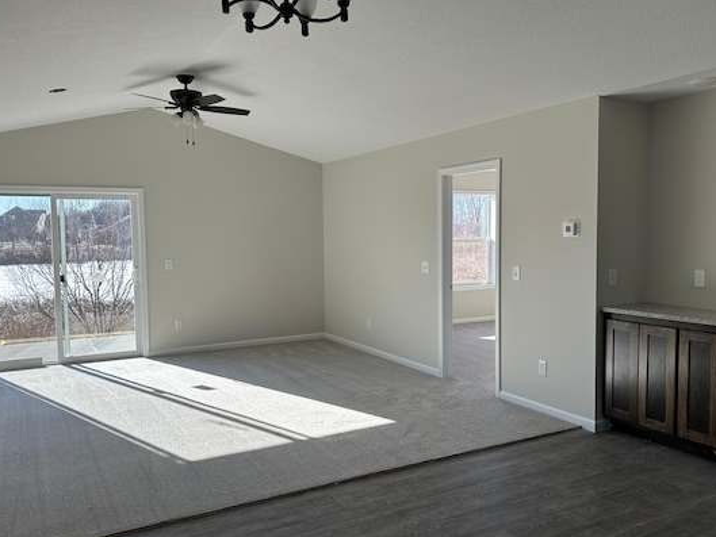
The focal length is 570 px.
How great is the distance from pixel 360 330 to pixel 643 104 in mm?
4160

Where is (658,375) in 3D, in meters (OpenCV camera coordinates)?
(2.06, 0.73, 3.90)

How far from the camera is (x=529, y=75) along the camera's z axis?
13.0ft

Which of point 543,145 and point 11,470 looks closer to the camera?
point 11,470

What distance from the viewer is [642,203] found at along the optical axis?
14.5 ft

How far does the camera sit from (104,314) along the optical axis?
22.1ft

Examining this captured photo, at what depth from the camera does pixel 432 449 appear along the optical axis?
386 cm

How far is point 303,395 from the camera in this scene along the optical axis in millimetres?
5207

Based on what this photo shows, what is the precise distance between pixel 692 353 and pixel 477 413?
1.65 m

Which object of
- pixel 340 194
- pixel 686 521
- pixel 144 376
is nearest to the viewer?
pixel 686 521

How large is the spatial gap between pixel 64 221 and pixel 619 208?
5.76m

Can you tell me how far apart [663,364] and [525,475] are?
1.28m

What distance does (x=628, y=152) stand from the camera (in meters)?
4.31

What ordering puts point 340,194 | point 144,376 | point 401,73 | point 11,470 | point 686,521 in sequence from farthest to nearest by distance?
point 340,194 → point 144,376 → point 401,73 → point 11,470 → point 686,521

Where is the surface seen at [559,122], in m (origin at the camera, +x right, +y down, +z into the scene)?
(1.56, -1.13, 4.41)

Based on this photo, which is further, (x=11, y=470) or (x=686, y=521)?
(x=11, y=470)

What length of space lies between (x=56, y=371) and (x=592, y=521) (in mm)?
5598

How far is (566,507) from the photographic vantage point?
9.94 ft

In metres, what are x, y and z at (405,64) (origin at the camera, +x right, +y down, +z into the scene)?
(0.34, -1.49, 4.15)

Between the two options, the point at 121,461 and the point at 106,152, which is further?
the point at 106,152

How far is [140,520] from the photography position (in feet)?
9.59

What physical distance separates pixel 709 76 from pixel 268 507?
3.75 m

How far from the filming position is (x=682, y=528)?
2.82 metres
